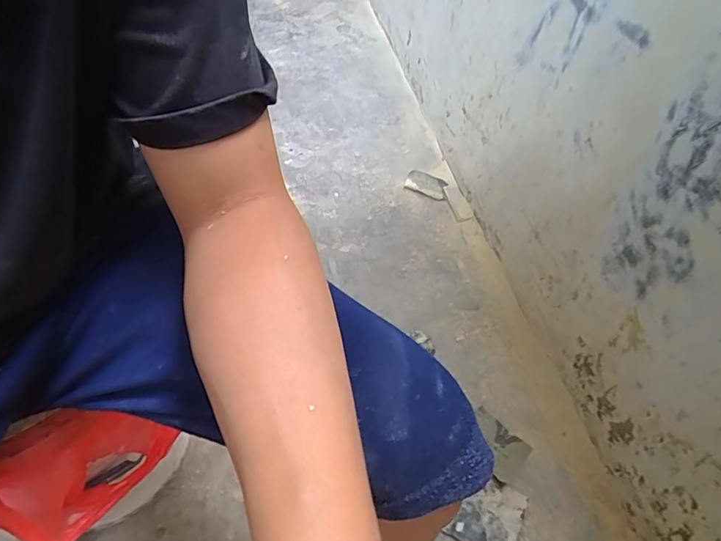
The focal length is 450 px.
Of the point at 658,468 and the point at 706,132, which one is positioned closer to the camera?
the point at 706,132

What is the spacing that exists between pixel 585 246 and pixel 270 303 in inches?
26.90

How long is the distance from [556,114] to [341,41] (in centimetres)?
137.2

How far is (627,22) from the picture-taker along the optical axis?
0.635 meters

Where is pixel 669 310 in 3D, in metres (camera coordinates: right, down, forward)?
(0.409, 0.053, 0.606)

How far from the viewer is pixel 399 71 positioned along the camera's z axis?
1713 mm

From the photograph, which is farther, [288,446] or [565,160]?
[565,160]

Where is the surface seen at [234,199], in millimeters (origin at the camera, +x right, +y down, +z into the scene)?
(-75, -42, 267)

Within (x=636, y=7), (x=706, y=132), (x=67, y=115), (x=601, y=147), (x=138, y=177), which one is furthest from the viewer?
(x=601, y=147)

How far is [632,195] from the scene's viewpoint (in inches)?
25.77

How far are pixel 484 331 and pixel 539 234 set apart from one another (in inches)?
9.02

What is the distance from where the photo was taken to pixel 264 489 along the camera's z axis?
0.184 m

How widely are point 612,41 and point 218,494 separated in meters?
0.903

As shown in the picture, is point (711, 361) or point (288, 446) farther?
point (711, 361)

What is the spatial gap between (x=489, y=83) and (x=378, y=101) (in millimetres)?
598

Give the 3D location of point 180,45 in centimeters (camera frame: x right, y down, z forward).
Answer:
(-9.2, -11.5, 23.0)

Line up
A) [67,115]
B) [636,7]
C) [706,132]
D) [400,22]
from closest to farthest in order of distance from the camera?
[67,115] → [706,132] → [636,7] → [400,22]

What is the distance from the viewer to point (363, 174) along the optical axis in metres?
1.286

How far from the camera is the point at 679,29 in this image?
0.558 m

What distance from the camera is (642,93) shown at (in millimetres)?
622

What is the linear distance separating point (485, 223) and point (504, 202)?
4.07 inches

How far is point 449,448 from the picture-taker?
0.253m

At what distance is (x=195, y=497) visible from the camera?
0.705 meters
